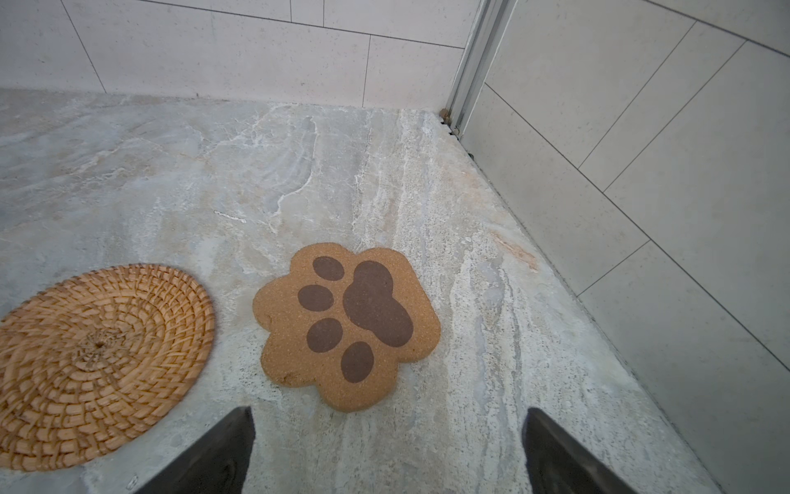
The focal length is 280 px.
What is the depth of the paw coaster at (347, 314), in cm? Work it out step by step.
Physical size ≈ 12.5 cm
Edges: (279, 384), (407, 259)
Apparent size = √((407 - 279)² + (384 - 259)²) = 179 px
Distance from the camera = focal length × physical size / apparent size = 280 × 12.5 / 179 = 19.6 cm
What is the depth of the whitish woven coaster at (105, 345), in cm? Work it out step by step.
Physical size ≈ 10.5 cm
Edges: (107, 269), (107, 453)
Apparent size = 453 - 269 = 184 px
Distance from the camera = focal length × physical size / apparent size = 280 × 10.5 / 184 = 16.0 cm
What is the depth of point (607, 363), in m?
0.215
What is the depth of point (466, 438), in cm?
16.5
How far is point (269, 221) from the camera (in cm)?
23.5
